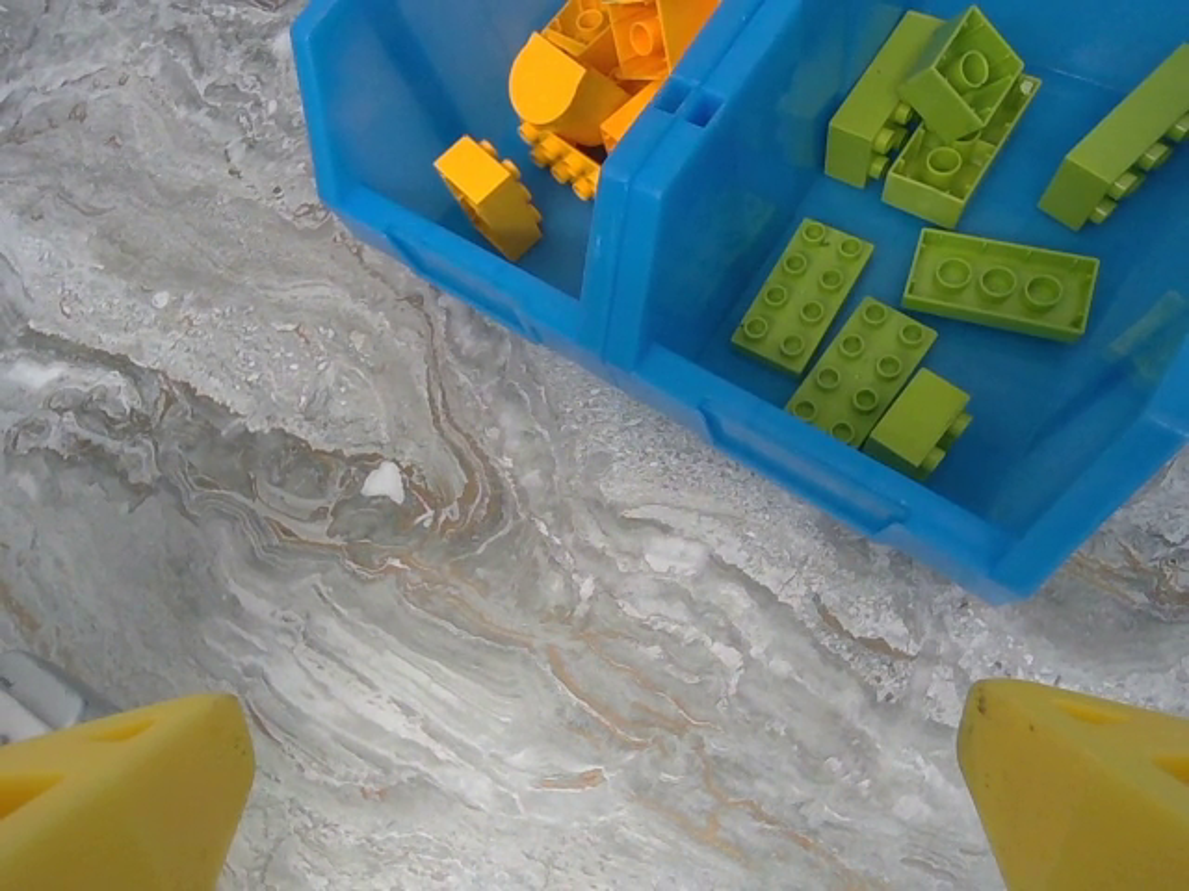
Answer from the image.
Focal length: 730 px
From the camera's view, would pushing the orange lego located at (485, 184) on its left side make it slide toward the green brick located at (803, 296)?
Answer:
yes
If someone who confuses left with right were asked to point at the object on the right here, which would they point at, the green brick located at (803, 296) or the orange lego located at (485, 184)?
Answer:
the orange lego
